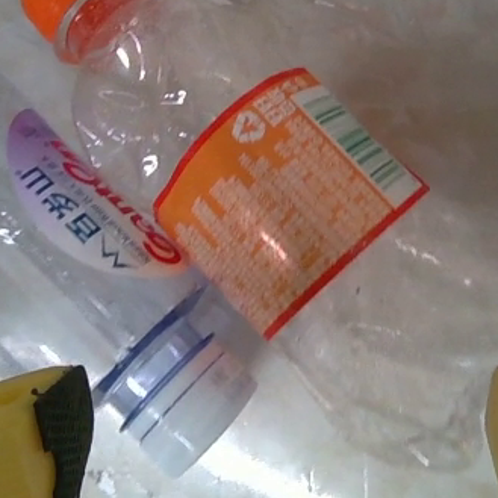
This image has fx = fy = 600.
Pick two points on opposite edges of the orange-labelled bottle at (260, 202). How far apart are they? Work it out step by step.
Real size ≈ 4.9 cm
Opposite edges: (198, 265), (351, 112)
Size in pixels = sqrt((351 - 198)^2 + (265 - 112)^2) = 216 px
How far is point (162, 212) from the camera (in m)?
0.138
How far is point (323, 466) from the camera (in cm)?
17.7
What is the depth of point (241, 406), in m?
0.149
